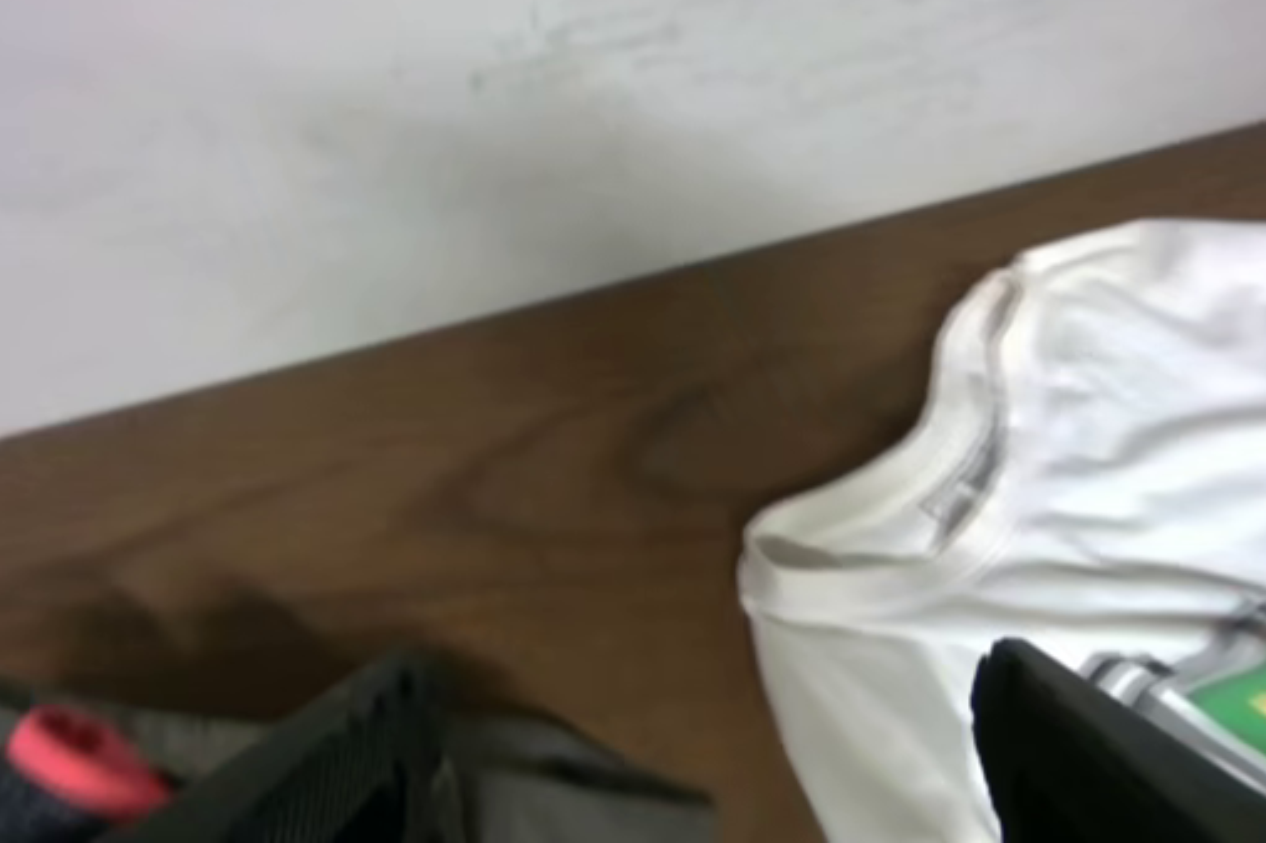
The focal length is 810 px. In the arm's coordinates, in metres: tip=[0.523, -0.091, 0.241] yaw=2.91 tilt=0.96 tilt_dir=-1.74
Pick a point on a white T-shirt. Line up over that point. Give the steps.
White T-shirt: pixel (1195, 450)
Spot straight below the gripper: (751, 788)
Offset right in the image ≈ 0.199 m
Offset up in the image ≈ 0.136 m
Image right, in the arm's axes = (cos(yaw), sin(yaw)) = (cos(2.91), sin(2.91)) = (-0.973, 0.230)
Image up, in the arm's axes = (-sin(yaw), cos(yaw)) = (-0.230, -0.973)
Move = offset right × image right + offset up × image up = 0.199 × (-0.973, 0.230) + 0.136 × (-0.230, -0.973) = (-0.225, -0.087) m
New position = tip + move = (0.523, -0.091) + (-0.225, -0.087) = (0.298, -0.178) m
Distance to move = √((-0.225)² + (-0.087)²) = 0.241 m
Lined up before the move (within 0.02 m)? 0.241 ≥ 0.02, so no
